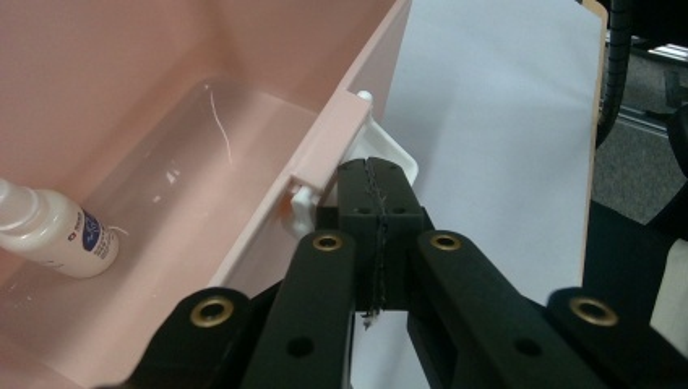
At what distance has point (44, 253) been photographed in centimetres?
15.6

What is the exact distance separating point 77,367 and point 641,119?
147.9cm

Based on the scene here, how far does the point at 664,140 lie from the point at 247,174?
138.1cm

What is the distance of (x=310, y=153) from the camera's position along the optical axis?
0.083 metres

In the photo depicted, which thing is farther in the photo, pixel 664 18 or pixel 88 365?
pixel 664 18

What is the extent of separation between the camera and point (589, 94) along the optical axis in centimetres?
29.3

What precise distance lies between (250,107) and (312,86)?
5.1cm

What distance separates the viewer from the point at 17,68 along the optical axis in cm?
16.4

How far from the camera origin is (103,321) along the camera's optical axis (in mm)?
185

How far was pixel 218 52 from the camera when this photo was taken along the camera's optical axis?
255mm

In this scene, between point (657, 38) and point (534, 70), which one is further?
point (657, 38)

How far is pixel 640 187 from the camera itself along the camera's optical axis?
100.6cm

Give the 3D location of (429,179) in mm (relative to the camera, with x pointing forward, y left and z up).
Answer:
(241, -58, 11)

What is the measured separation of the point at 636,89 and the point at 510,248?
138.0 centimetres

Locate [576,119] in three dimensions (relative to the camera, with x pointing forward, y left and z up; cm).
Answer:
(27.8, -18.5, 6.0)

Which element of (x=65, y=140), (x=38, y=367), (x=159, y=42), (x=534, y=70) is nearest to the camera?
(x=38, y=367)

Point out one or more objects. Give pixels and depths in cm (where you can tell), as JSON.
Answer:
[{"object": "small white bottle", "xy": [55, 235], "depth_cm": 15.5}, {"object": "white latch", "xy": [393, 151]}, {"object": "box", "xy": [163, 146], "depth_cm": 23.9}]

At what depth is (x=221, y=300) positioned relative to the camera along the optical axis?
0.062m
